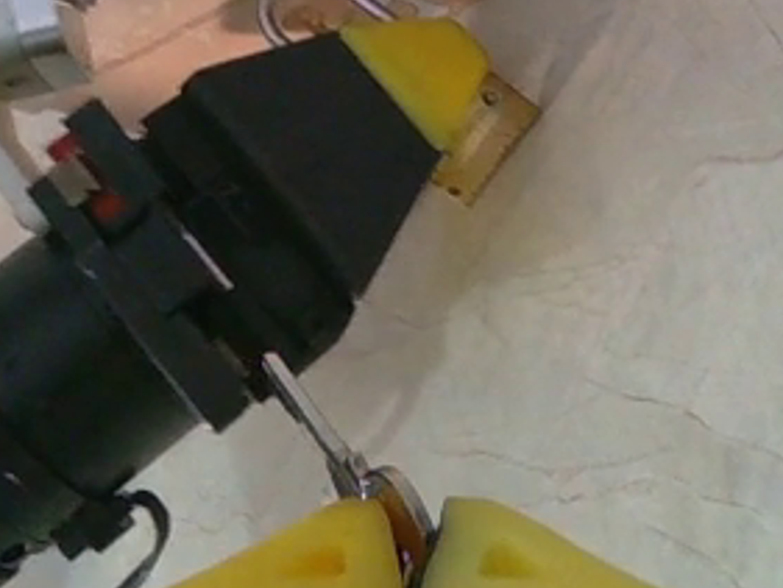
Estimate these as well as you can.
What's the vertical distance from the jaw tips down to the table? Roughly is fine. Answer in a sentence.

The tips are 12 cm up.

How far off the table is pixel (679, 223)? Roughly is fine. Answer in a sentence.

It's 0 cm up.

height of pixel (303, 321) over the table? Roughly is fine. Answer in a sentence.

Its height is 5 cm.

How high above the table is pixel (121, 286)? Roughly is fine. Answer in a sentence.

Its height is 10 cm.

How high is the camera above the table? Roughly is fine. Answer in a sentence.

The camera is at 18 cm.

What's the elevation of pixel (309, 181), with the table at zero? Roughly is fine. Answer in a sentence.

Its height is 6 cm.

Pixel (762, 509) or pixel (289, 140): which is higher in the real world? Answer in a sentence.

It's pixel (289, 140).

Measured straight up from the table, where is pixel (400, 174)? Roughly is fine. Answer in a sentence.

It's 4 cm up.

